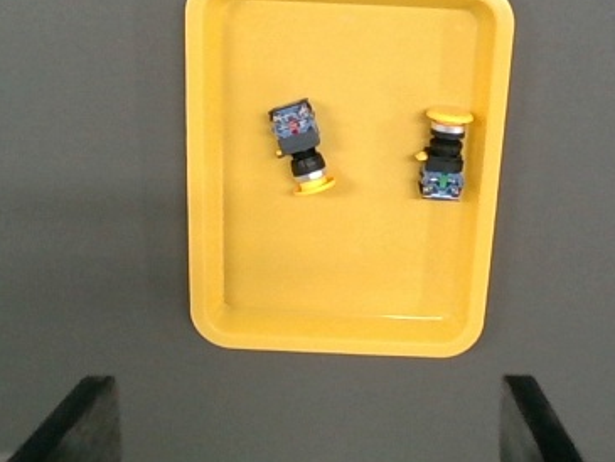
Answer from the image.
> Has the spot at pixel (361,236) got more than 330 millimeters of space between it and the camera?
Yep.
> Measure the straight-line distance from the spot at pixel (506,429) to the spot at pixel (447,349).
Around 472 millimeters.
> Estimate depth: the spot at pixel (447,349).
Around 605 millimeters.
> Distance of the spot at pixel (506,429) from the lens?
Around 145 millimeters.
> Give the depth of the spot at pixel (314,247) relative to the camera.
Around 607 millimeters.
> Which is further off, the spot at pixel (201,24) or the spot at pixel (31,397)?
The spot at pixel (31,397).
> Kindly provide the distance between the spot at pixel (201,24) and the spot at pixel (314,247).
Around 222 millimeters.
